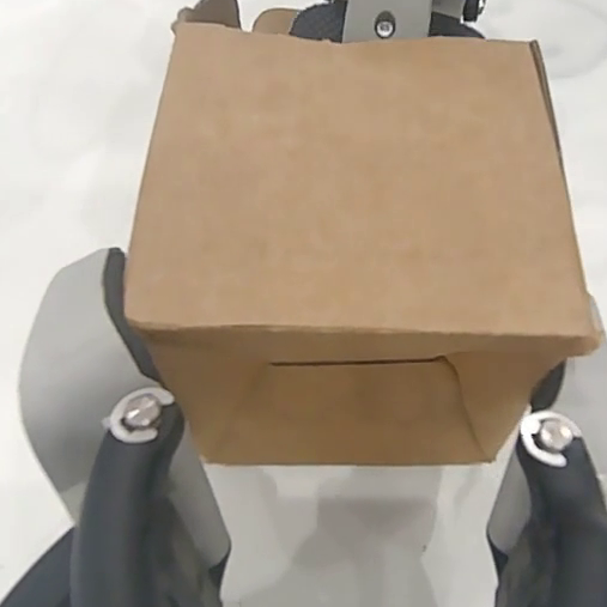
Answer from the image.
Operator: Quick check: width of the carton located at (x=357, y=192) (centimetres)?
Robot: Close to 7.7 centimetres.
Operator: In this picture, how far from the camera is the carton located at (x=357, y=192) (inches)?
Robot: It's roughly 4.0 inches from the lens.
